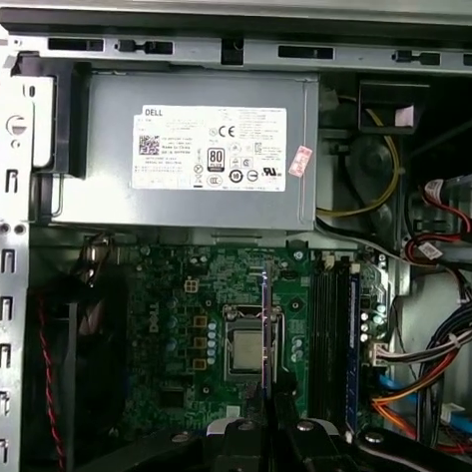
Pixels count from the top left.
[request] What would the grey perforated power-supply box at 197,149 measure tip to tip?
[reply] 11.5 cm
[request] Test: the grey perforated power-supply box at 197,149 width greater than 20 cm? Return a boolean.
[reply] False
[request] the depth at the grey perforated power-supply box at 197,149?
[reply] 20.0 cm
